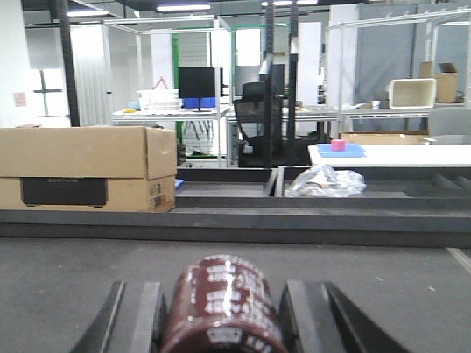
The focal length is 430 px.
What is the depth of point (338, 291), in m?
0.11
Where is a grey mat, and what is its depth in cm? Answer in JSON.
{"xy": [31, 289], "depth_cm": 85.6}
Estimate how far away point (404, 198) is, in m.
1.14
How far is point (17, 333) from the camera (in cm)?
71.2
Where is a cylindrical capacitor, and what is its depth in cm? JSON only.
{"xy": [222, 342], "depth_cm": 8.8}
